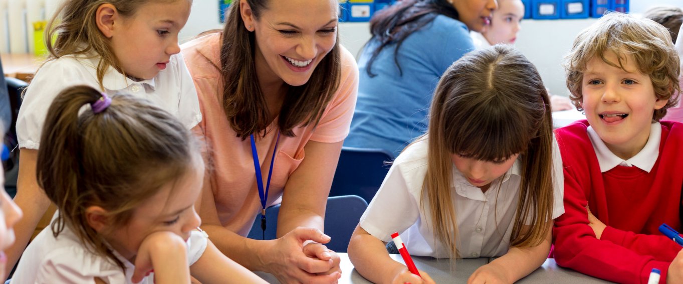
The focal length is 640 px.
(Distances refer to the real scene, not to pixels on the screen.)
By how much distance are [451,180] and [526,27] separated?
245cm

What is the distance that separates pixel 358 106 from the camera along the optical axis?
7.43 feet

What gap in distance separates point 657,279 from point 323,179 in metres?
0.71

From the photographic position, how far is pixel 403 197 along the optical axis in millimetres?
1246

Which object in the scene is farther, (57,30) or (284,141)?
(284,141)

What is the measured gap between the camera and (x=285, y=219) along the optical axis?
1.42m

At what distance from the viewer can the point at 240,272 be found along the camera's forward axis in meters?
1.07

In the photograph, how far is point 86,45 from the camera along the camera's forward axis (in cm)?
113

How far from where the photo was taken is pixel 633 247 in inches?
47.9

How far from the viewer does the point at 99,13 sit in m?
1.12

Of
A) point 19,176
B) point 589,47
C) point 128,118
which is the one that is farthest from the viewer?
point 589,47

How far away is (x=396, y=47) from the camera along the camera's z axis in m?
2.21

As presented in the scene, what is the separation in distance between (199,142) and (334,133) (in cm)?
54

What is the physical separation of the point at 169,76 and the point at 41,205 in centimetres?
33

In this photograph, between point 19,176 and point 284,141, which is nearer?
point 19,176

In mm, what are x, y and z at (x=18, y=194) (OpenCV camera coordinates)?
(-532, 86, 1062)

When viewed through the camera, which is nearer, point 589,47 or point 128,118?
point 128,118

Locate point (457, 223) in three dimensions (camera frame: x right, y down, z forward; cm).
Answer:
(23, 16, 129)

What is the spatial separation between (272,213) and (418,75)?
895 mm

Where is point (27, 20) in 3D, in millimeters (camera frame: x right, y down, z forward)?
(-2019, -781, 4141)

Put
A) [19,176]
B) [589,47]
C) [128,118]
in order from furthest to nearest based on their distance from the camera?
[589,47]
[19,176]
[128,118]

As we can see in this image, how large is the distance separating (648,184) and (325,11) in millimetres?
743

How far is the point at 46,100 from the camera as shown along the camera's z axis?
1.04 metres
